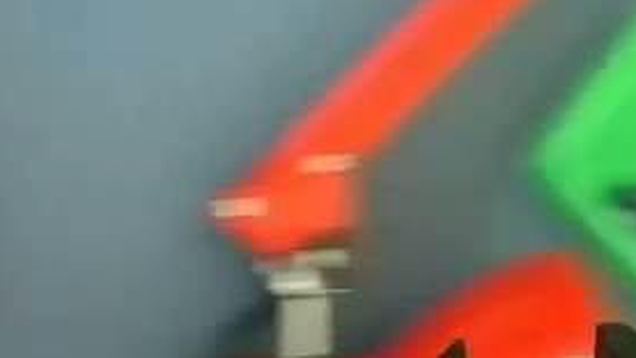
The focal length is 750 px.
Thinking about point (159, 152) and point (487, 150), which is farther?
point (487, 150)

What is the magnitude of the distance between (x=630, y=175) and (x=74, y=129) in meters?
0.21

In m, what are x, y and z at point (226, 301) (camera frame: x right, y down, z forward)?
(-0.031, 0.043, 0.268)

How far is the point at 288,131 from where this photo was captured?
27.4 cm

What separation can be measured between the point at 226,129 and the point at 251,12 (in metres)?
0.04

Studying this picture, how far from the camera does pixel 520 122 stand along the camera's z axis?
0.29 m

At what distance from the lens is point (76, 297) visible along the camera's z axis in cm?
25.9

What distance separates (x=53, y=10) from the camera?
0.26m

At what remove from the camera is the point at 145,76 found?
0.867ft

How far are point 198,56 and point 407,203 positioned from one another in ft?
0.30

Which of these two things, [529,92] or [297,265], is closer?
[297,265]

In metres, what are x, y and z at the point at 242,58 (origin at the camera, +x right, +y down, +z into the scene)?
(-0.025, -0.042, 0.271)

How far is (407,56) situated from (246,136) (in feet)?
0.21

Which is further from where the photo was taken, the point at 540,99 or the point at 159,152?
the point at 540,99

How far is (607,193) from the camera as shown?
29.9cm

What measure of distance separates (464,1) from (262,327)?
0.14m

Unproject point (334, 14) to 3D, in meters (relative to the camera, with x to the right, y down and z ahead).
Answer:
(0.007, -0.059, 0.278)

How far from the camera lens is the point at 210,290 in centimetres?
26.7

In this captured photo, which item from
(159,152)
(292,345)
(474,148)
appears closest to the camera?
(292,345)

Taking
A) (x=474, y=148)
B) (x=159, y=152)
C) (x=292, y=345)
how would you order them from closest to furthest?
1. (x=292, y=345)
2. (x=159, y=152)
3. (x=474, y=148)

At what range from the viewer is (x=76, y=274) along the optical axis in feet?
0.85

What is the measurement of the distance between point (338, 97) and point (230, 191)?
0.05 metres

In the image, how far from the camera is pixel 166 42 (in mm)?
266
